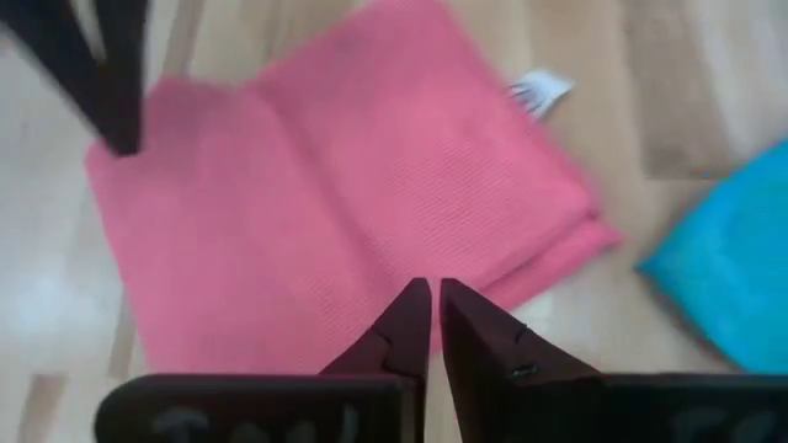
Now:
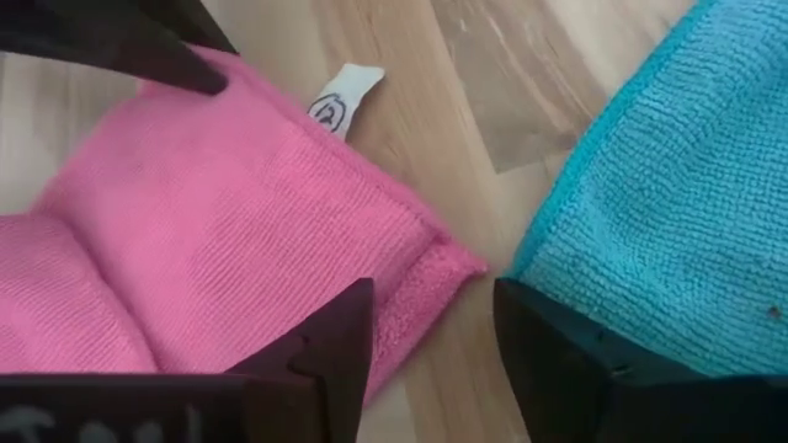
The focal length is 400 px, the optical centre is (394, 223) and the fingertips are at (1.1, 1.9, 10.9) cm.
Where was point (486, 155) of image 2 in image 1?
[640, 165]
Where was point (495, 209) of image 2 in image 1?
[639, 205]
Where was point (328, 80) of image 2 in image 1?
[530, 69]
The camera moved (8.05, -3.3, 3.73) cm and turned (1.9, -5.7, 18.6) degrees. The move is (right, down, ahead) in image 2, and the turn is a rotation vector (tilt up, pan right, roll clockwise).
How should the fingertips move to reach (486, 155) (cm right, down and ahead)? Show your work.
In image 1: (640, 165)
Lens distortion: small
Without the rotation = (640, 165) rotated by (-1.9, 5.7, -18.6) degrees = (664, 89)
Shift in x = 664 − 486 = 178 px
Pixels from centre = 664 − 394 = 270 px
Depth = (focal length × move right − pixels from centre × move ahead) / shift = (400 × 8.05 − 270 × 3.73) / 178 = (3220 − 1007.1) / 178 = 2212.9 / 178 = 12.4 cm
Right of the camera = (x − centre x) × depth / focal length = (486 − 394) × 12.4 / 400 = 2.9 cm
Down from the camera = (y − centre y) × depth / focal length = (155 − 223) × 12.4 / 400 = -2.1 cm
Offset = (right, down, depth) − fingertips = (2.9, -2.1, 12.4) − (1.1, 1.9, 10.9) = (1.8, -4.0, 1.5) cm
If I closed now, would that point be between the fingertips? no
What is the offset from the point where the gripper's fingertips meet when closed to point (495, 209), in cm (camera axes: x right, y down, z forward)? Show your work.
In image 1: (639, 205)
Lens distortion: small
Without the rotation = (639, 205) rotated by (-1.9, 5.7, -18.6) degrees = (677, 129)
Shift in x = 677 − 495 = 182 px
Pixels from centre = 677 − 394 = 283 px
Depth = (focal length × move right − pixels from centre × move ahead) / shift = (400 × 8.05 − 283 × 3.73) / 182 = (3220 − 1055.59) / 182 = 2164.41 / 182 = 11.9 cm
Right of the camera = (x − centre x) × depth / focal length = (495 − 394) × 11.9 / 400 = 3.0 cm
Down from the camera = (y − centre y) × depth / focal length = (209 − 223) × 11.9 / 400 = -0.4 cm
Offset = (right, down, depth) − fingertips = (3.0, -0.4, 11.9) − (1.1, 1.9, 10.9) = (1.9, -2.3, 1.0) cm
If I closed now, would that point be between the fingertips? no
